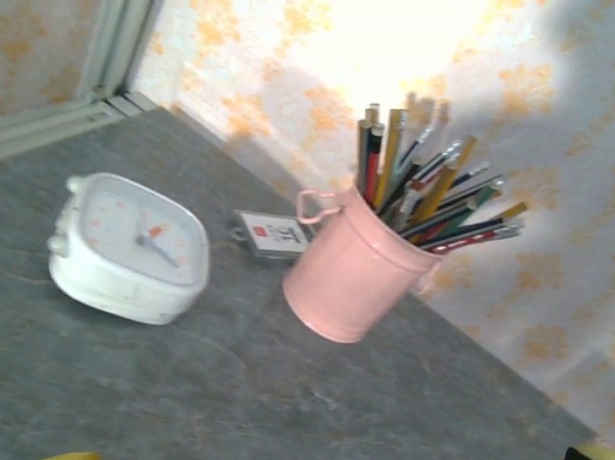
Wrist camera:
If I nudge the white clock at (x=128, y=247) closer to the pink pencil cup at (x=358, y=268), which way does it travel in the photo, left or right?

right

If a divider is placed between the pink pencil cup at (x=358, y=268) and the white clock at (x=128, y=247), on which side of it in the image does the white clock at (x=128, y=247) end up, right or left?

left

